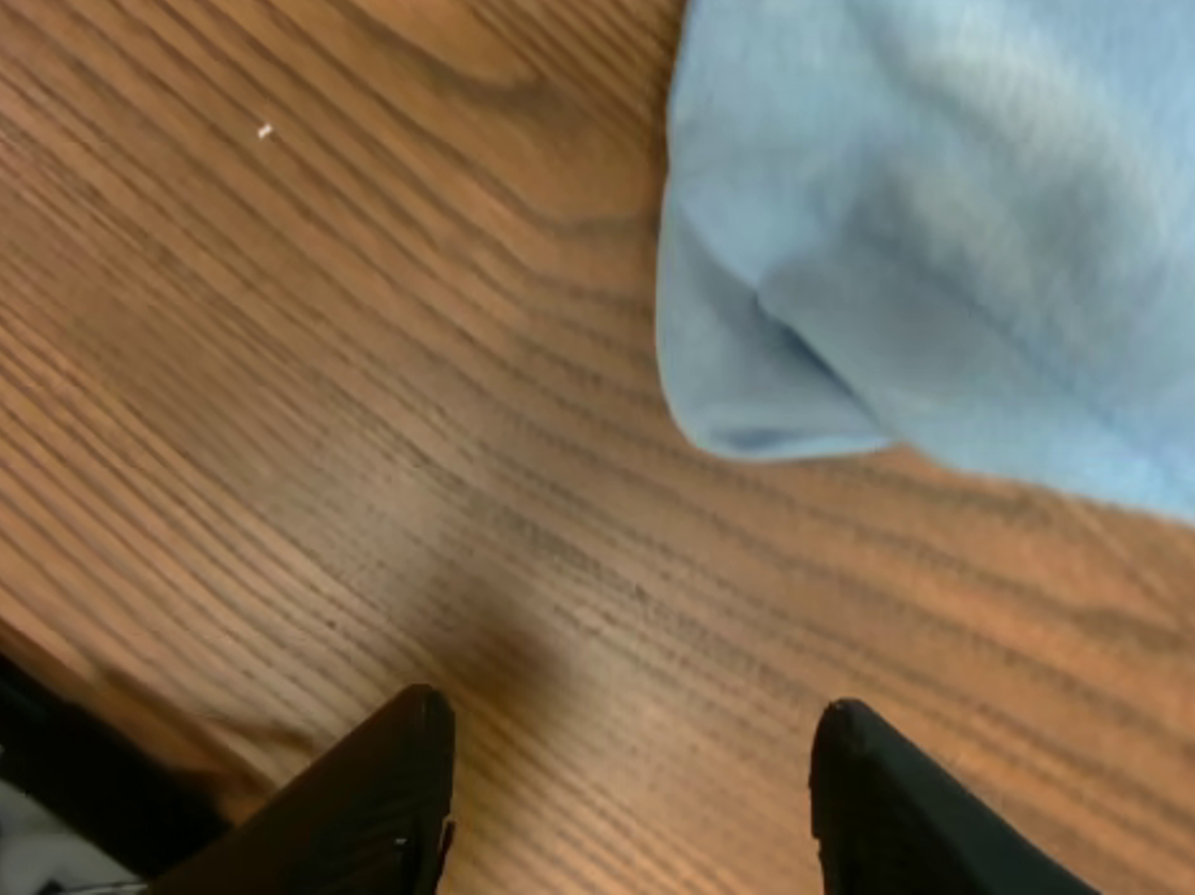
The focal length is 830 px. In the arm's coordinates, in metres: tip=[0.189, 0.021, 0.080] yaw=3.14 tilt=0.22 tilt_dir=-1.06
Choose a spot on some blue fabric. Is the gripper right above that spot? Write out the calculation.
Blue fabric: at (1056, 237)
Where the gripper would land: (678, 485)
Offset right in the image: about 0.072 m
Offset up in the image: about 0.055 m
Image right, in the arm's axes = (cos(yaw), sin(yaw)) = (cos(3.14), sin(3.14)) = (-1.000, 0.002)
Image up, in the arm's axes = (-sin(yaw), cos(yaw)) = (-0.002, -1.000)
Move = offset right * image right + offset up * image up = 0.072 * (-1.000, 0.002) + 0.055 * (-0.002, -1.000) = (-0.072, -0.055) m
New position = tip + move = (0.189, 0.021) + (-0.072, -0.055) = (0.117, -0.034) m
Distance to move = sqrt((-0.072)^2 + (-0.055)^2) = 0.091 m
Lined up (within 0.02 m)? 0.091 >= 0.02, so no
